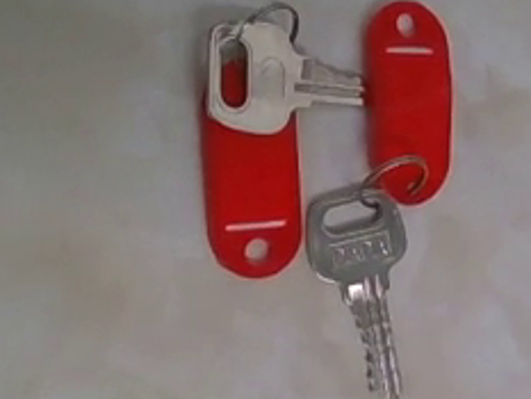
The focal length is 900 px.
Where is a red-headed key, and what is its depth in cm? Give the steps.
Position in the image: (406, 46)
Opposite edges: (409, 1), (409, 204)
Size in pixels = 204 - 1 = 203 px
True size ≈ 4.9 cm
Distance from the camera = focal length × true size / size in pixels = 900 × 4.9 / 203 = 21.7 cm
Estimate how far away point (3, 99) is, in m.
0.182
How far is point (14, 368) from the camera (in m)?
0.187
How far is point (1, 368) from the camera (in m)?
0.186
